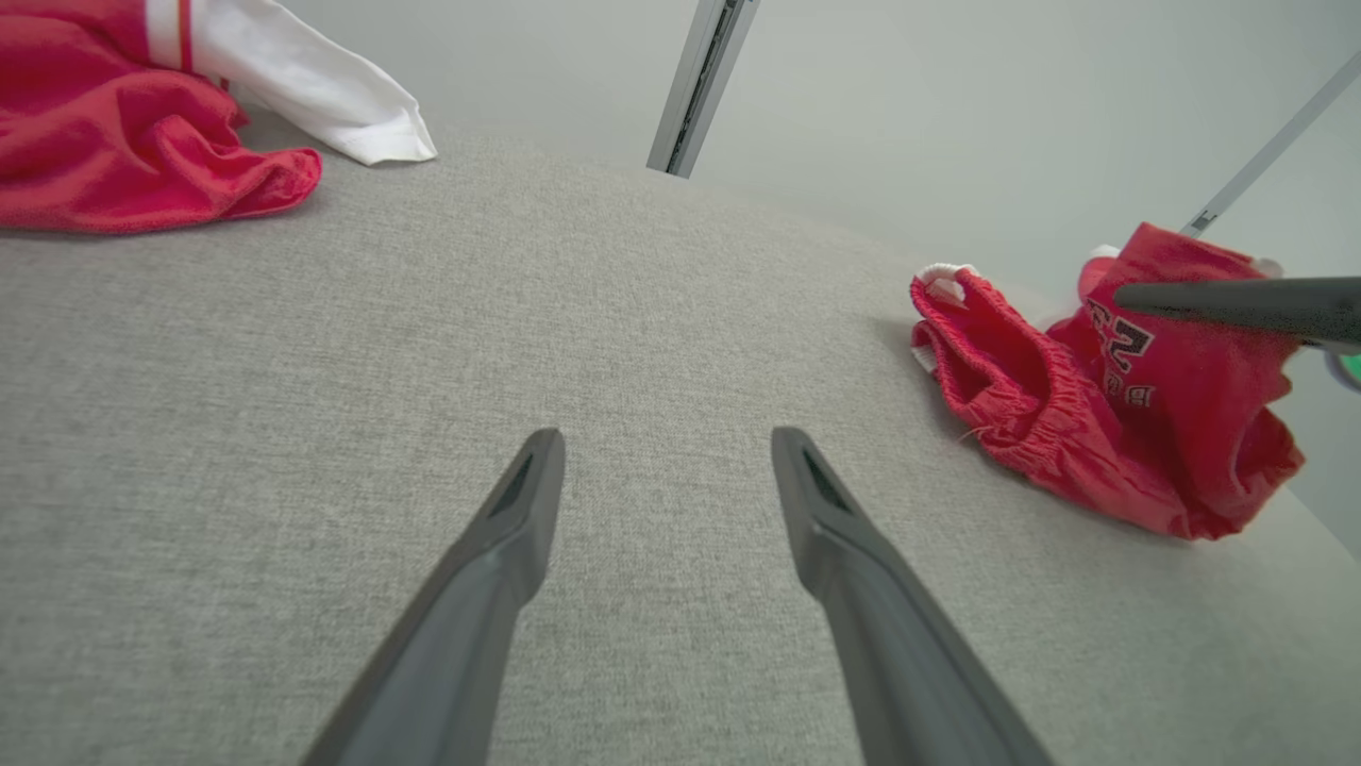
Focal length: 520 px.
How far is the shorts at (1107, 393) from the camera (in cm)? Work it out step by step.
True size ≈ 12.8 cm
Opposite edges: (1106, 249), (1109, 516)
Apparent size = √((1109 - 1106)² + (516 - 249)²) = 267 px
Depth = focal length · true size / apparent size = 520 · 12.8 / 267 = 24.9 cm
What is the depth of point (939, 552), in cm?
19.8
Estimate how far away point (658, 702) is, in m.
0.131
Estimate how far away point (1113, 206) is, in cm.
93.0
